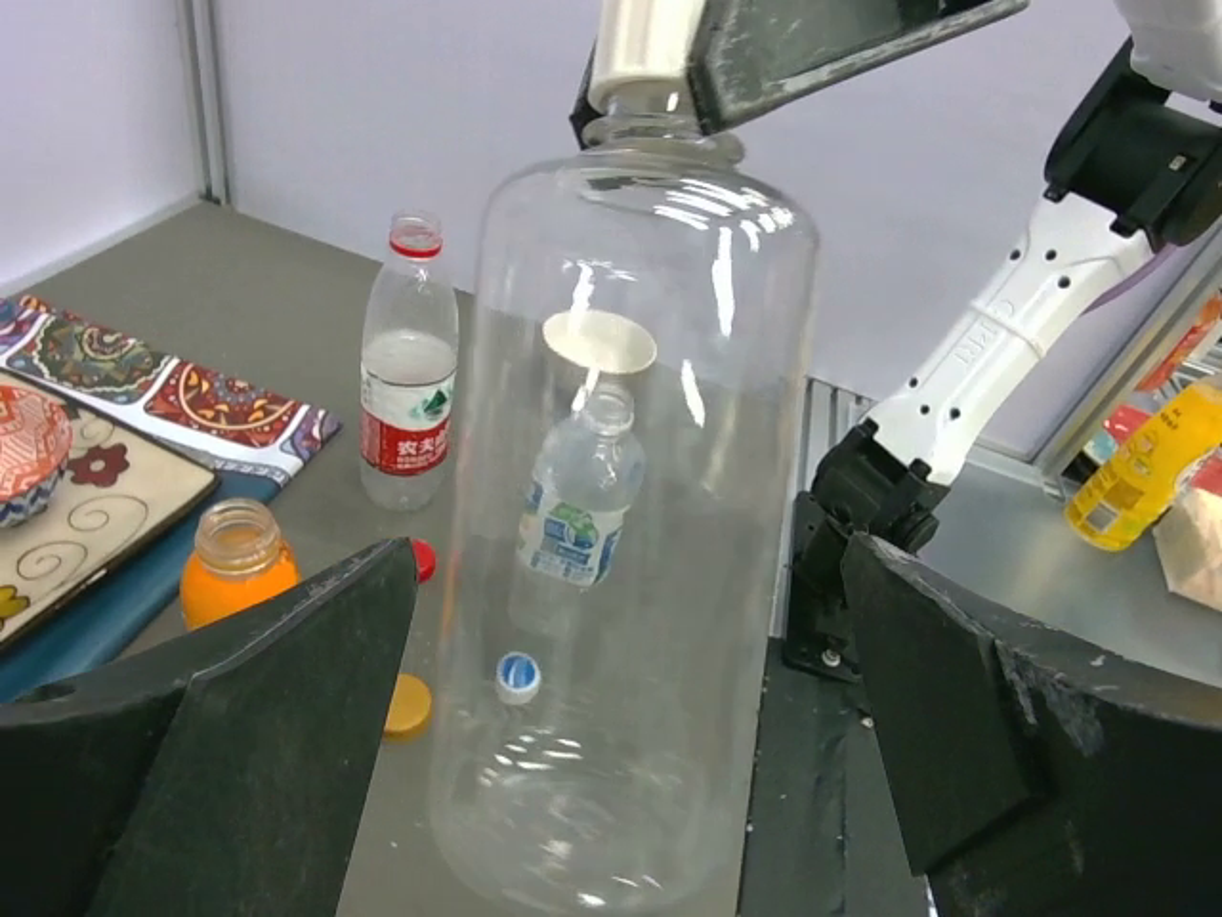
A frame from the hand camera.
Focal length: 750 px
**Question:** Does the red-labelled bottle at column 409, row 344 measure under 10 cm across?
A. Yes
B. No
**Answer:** A

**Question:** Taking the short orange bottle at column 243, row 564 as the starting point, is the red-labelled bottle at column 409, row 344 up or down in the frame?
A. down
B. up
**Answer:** B

